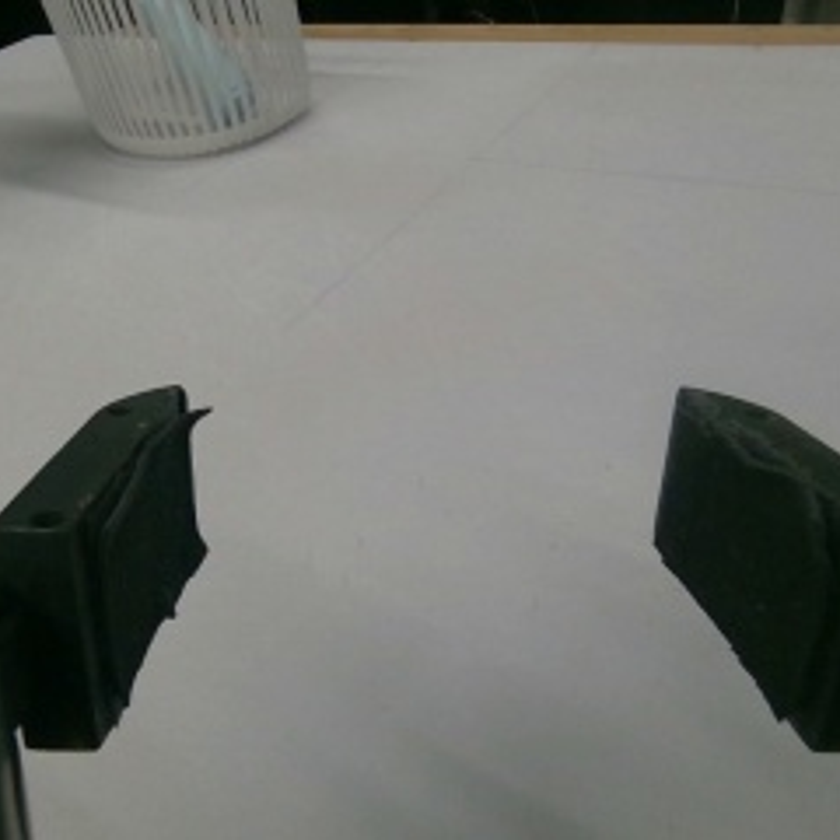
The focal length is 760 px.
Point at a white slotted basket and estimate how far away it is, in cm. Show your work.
Position in the image: (183, 64)
Edges: (75, 78), (306, 78)
Apparent span = 306 - 75 = 231 px
Actual span ≈ 11.5 cm
Depth = focal length * actual span / apparent span = 760 * 11.5 / 231 = 37.8 cm
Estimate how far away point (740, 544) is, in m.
0.086
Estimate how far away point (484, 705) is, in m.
0.147
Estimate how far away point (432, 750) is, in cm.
14.2
